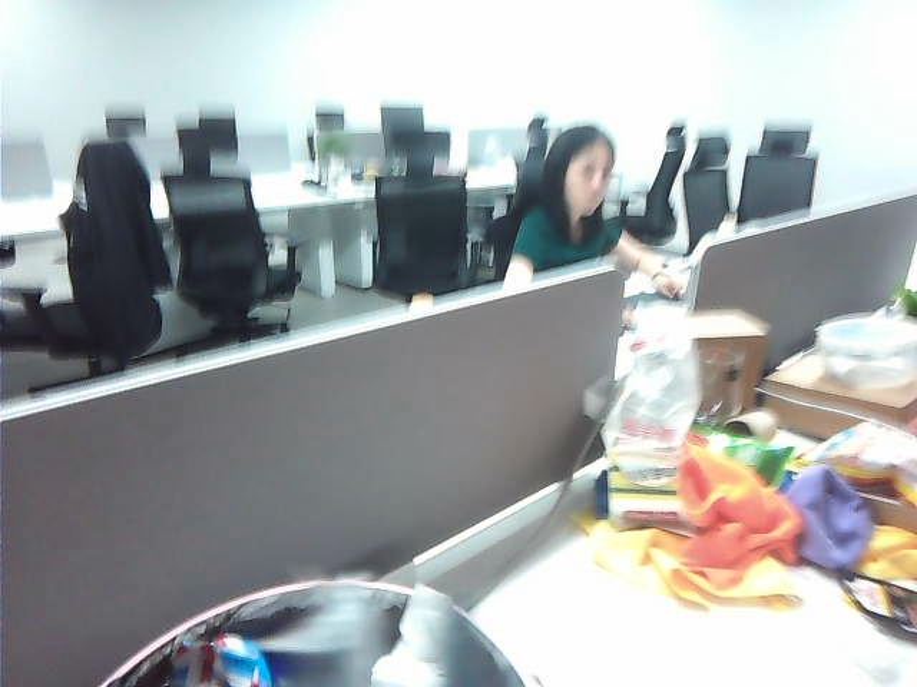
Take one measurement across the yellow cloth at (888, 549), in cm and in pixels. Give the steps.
Physical size ≈ 6.7 cm
Opposite edges: (888, 525), (888, 578)
Size in the image = 578 - 525 = 53 px
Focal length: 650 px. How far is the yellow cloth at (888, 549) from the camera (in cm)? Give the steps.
Depth = focal length * physical size / size in the image = 650 * 6.7 / 53 = 82.2 cm
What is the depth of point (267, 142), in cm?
376.4
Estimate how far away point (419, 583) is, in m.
0.816
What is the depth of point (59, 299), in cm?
262.9
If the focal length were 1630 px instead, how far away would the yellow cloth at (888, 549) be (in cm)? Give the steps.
Depth = focal length * physical size / size in the image = 1630 * 6.7 / 53 = 206.1 cm
